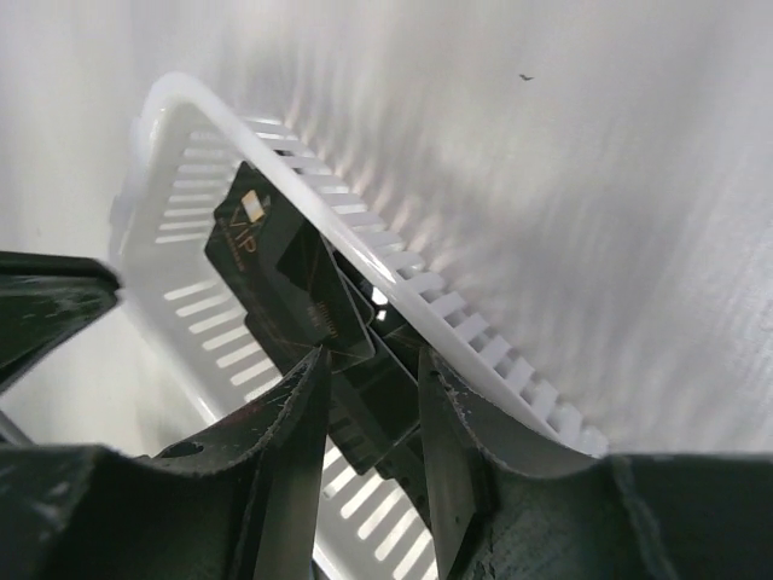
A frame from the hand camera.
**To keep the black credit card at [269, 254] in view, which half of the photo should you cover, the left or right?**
right

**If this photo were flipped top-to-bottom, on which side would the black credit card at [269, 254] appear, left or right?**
left

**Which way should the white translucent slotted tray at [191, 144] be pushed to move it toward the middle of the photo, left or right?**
right

